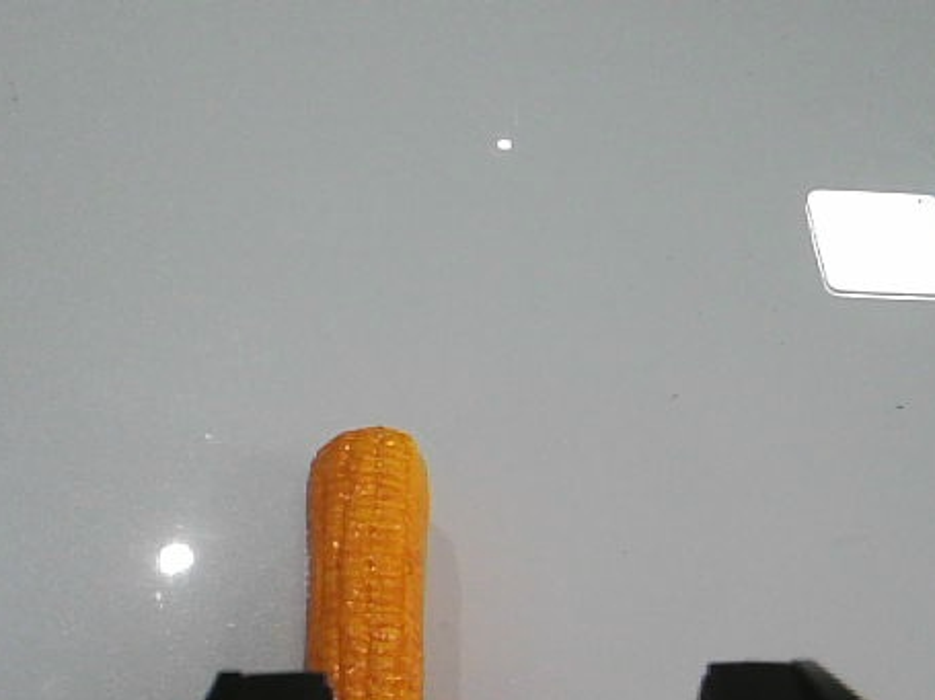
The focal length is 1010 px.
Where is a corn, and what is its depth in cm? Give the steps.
Position in the image: (370, 473)
Edge pixels: (309, 618), (422, 619)
Span in the image = sqrt((422 - 309)**2 + (619 - 618)**2) = 113 px
True span ~ 3.7 cm
Distance from the camera = focal length * true span / span in the image = 1010 * 3.7 / 113 = 33.1 cm
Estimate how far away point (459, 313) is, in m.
0.461
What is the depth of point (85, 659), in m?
0.354
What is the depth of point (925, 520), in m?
0.408
